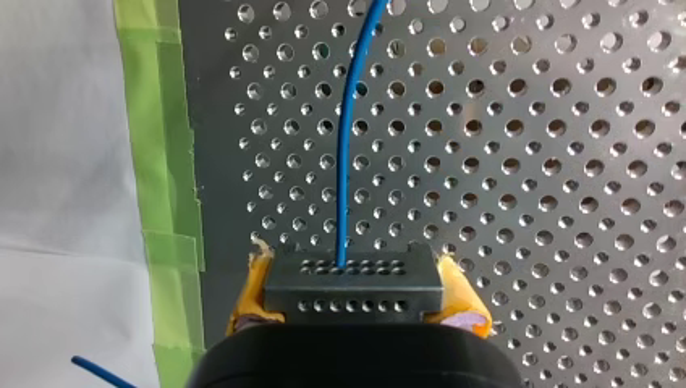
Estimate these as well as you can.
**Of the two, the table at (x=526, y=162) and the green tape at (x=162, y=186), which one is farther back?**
green tape

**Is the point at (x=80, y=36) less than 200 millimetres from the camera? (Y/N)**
N

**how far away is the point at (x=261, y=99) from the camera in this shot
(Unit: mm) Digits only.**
274

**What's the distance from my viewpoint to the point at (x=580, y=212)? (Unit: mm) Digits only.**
259

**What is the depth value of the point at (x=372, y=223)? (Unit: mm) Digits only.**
287

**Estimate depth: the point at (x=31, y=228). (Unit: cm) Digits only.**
35.8

